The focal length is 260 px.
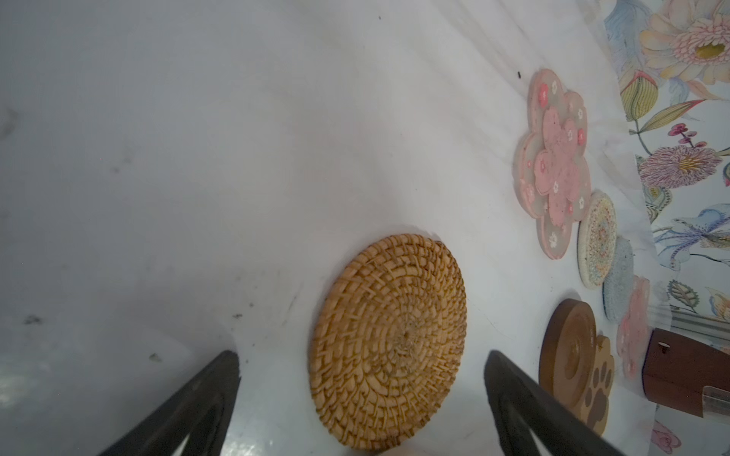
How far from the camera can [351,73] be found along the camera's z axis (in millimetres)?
120

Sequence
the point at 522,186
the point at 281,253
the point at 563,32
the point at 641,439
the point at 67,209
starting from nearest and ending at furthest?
the point at 67,209
the point at 281,253
the point at 522,186
the point at 563,32
the point at 641,439

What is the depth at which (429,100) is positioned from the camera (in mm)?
147

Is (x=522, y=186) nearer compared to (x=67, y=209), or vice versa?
(x=67, y=209)

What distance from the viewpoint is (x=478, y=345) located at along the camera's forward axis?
184 millimetres

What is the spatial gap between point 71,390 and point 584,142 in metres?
0.393

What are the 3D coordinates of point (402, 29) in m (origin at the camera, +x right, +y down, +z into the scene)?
(0.021, -0.095, 0.135)

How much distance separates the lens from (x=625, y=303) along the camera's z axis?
0.361 m

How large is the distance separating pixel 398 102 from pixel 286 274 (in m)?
0.099

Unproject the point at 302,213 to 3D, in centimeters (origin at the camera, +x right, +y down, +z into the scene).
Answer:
(-2.5, -0.3, 11.0)

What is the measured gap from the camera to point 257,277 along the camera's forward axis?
10.1 centimetres

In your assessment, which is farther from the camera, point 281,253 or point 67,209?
point 281,253

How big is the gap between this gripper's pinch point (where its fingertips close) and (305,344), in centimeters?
3.1

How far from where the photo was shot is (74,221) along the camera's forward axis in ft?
0.242

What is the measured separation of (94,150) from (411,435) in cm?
18.3

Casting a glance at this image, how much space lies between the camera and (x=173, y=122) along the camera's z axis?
3.35 inches

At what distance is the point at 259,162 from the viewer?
0.100 m

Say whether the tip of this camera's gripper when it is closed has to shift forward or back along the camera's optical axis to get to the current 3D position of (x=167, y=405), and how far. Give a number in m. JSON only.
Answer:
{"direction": "back", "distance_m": 0.026}

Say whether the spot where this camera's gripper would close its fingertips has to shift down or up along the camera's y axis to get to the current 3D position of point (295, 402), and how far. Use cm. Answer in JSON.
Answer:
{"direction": "down", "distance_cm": 2.3}

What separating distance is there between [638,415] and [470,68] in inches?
25.66

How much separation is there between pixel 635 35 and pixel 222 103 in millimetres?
488

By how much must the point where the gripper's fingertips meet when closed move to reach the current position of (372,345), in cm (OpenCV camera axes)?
(0.6, 0.7, 3.4)

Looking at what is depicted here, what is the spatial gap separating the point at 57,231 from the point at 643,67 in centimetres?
56.5

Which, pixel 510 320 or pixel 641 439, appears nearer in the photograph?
pixel 510 320

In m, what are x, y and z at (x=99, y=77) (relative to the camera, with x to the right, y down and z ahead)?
(-0.077, -0.040, 0.075)

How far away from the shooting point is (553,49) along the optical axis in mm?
227

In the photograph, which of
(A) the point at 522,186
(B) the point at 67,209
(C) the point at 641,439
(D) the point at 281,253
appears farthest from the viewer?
(C) the point at 641,439
